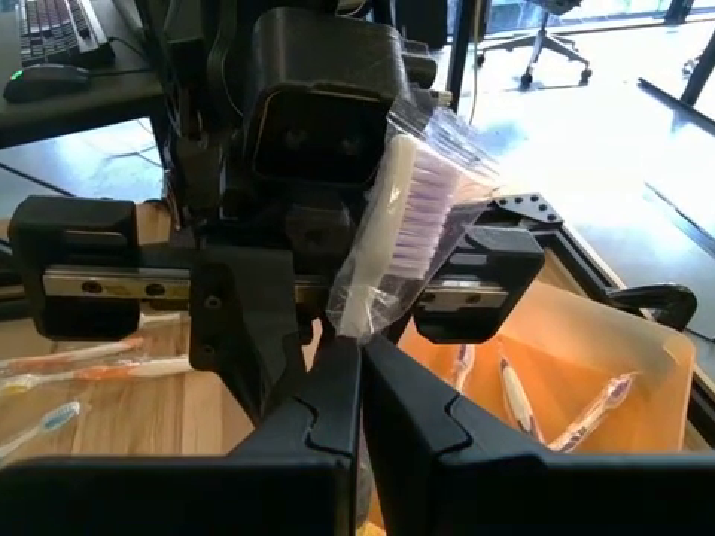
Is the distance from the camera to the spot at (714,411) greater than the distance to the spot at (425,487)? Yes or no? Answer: Yes.
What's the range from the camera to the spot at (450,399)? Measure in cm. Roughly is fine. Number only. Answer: 7
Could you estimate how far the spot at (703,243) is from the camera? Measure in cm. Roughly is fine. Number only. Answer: 194
